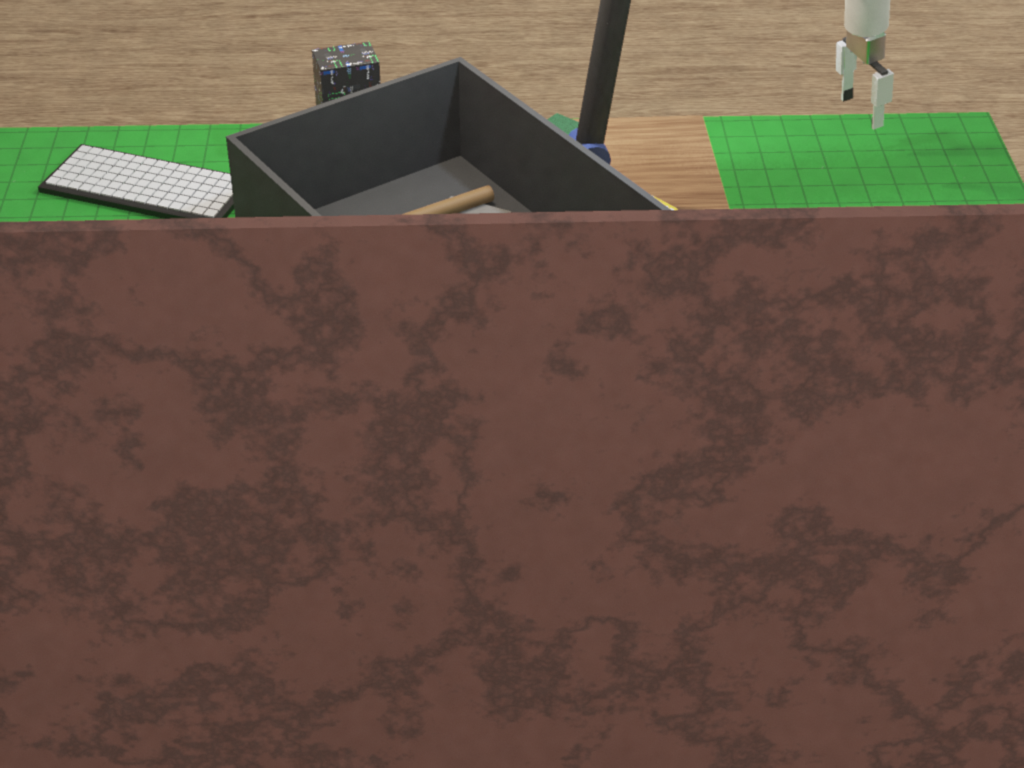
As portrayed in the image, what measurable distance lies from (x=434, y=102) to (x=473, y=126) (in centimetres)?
7.1

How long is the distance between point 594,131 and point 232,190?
531 millimetres

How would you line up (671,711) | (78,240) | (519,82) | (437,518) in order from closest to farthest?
1. (78,240)
2. (437,518)
3. (671,711)
4. (519,82)

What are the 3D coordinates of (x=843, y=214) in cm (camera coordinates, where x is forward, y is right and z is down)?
(182.3, 35.2, -18.0)

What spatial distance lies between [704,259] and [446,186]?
862 millimetres

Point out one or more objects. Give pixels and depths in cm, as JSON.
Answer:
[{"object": "keyboard", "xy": [141, 184], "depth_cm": 260.9}]

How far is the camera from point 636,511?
82.05 inches

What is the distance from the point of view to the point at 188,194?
101.92 inches

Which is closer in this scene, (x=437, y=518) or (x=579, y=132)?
(x=437, y=518)

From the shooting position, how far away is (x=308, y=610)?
217.3cm

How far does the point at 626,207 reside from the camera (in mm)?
2360

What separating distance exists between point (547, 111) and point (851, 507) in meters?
2.071

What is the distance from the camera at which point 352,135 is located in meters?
2.550

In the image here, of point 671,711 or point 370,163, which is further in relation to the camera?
point 370,163

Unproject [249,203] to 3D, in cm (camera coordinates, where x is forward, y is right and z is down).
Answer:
(244.7, -37.4, -25.7)

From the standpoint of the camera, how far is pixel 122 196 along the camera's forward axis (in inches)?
101.72

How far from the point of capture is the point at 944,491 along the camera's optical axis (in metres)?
2.082

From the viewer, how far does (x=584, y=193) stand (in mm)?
2437
